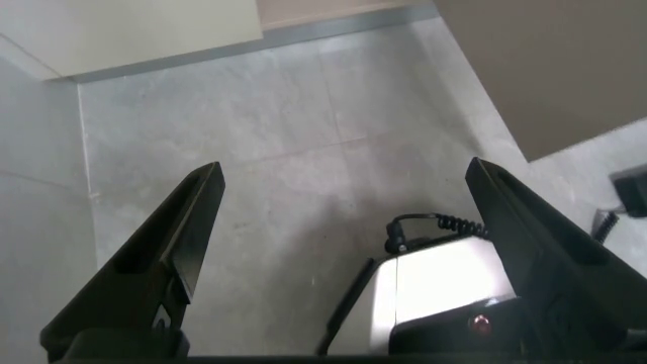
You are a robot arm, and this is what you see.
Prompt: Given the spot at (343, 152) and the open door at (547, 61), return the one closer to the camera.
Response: It looks like the open door at (547, 61) is nearer.

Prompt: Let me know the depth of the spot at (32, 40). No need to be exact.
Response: Around 54 cm.

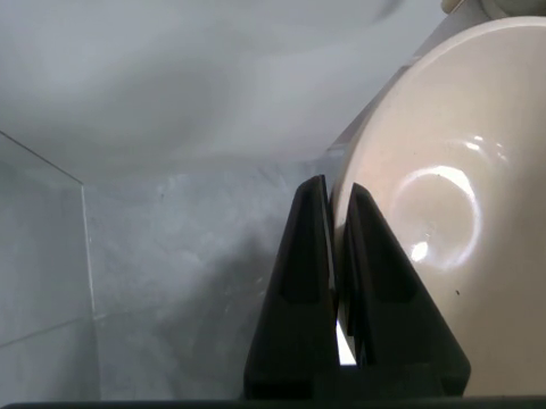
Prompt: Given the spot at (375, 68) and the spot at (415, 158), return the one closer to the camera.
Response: It looks like the spot at (415, 158) is nearer.

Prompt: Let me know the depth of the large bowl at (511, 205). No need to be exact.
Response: Around 17 cm.

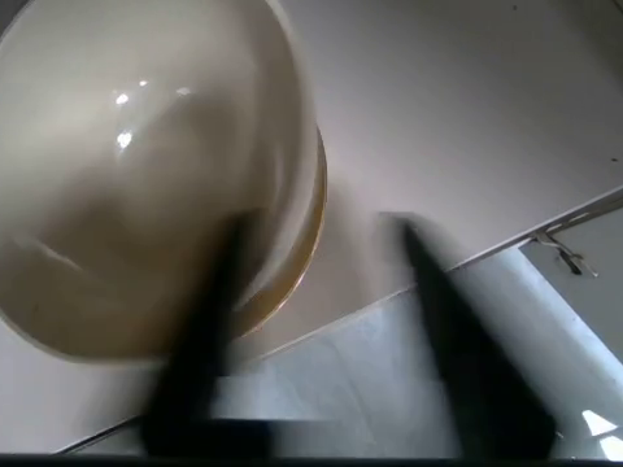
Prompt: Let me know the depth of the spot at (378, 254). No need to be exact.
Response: Around 20 cm.

